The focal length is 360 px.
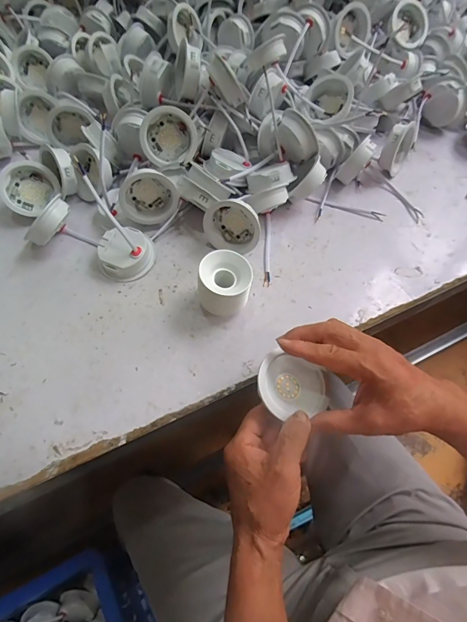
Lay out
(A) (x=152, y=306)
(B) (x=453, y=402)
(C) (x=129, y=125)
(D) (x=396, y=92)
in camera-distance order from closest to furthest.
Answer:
1. (B) (x=453, y=402)
2. (A) (x=152, y=306)
3. (C) (x=129, y=125)
4. (D) (x=396, y=92)

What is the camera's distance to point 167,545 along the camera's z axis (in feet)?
1.547

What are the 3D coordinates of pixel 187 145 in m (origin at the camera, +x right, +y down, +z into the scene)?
(-0.062, -0.224, 0.485)

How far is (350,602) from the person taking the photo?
0.979 feet

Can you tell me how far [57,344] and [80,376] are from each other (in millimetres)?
49

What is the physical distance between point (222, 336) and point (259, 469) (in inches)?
6.18

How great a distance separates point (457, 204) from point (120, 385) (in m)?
0.507

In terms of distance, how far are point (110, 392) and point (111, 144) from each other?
341 millimetres

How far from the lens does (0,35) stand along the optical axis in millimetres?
649

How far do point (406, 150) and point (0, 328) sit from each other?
23.48 inches

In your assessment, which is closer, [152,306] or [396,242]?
[152,306]

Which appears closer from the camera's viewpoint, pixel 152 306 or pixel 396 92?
pixel 152 306

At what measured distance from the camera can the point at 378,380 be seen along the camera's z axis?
0.290 metres

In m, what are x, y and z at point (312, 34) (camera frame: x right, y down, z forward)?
(0.121, -0.423, 0.548)

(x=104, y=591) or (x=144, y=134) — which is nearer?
(x=144, y=134)

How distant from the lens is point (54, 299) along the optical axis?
1.399 feet

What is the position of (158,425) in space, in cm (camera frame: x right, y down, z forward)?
(-7.5, 11.4, 35.9)

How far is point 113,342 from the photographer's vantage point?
40.1cm

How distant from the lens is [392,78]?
0.546 metres

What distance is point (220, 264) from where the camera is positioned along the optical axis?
1.277 ft

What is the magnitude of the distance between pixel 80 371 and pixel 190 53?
412 millimetres

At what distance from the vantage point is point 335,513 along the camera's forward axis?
0.480 m

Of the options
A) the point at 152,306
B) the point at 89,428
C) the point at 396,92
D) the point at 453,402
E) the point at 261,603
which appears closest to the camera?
the point at 261,603
